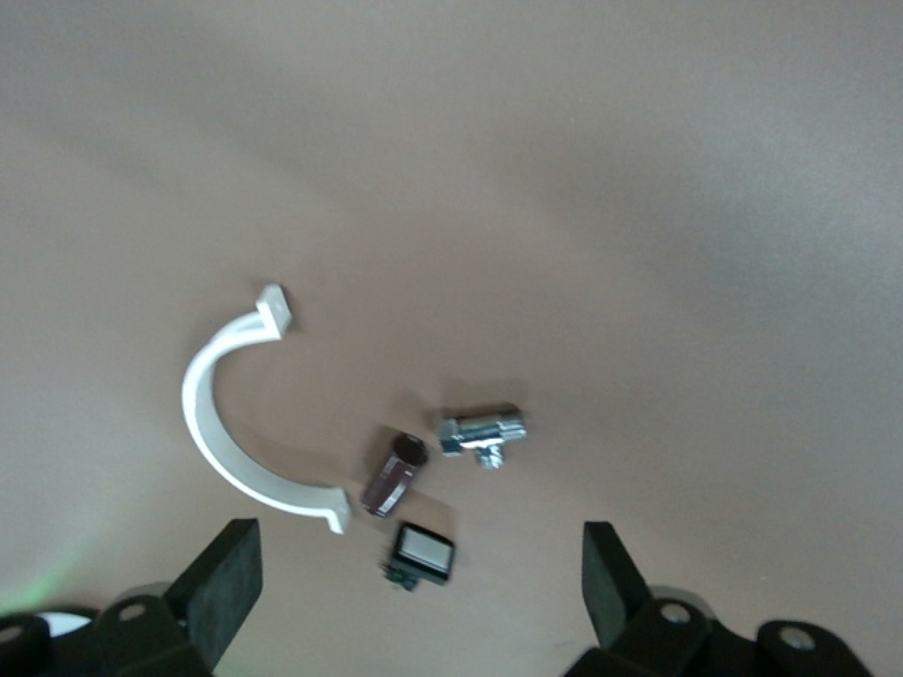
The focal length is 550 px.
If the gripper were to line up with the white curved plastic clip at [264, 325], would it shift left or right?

Going by the photo, left.

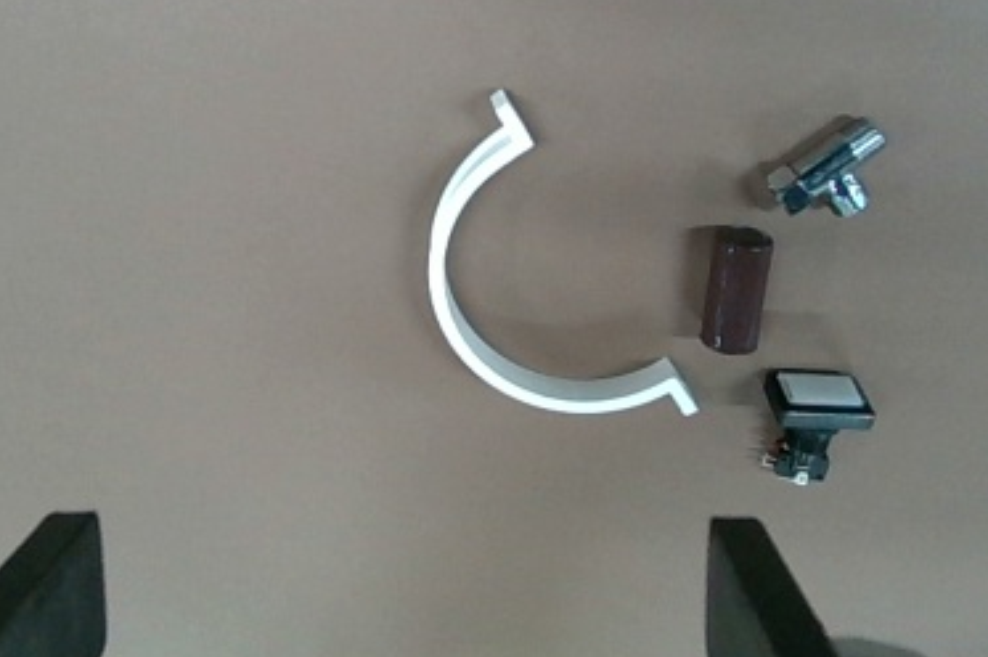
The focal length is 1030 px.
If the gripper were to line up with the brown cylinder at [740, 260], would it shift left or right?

Going by the photo, right.

